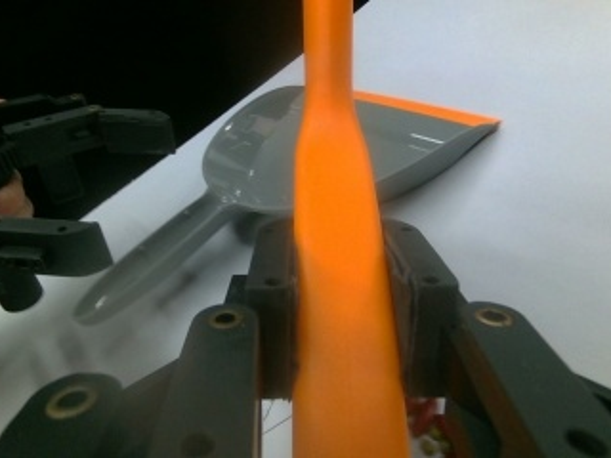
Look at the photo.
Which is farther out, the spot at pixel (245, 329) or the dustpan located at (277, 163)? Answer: dustpan located at (277, 163)
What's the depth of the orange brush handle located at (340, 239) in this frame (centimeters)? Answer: 8.6
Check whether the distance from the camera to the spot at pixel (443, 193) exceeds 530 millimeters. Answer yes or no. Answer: No
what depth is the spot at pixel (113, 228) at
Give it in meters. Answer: 0.346
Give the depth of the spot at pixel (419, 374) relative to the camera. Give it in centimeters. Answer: 7.7
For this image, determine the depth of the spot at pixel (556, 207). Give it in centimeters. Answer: 19.8
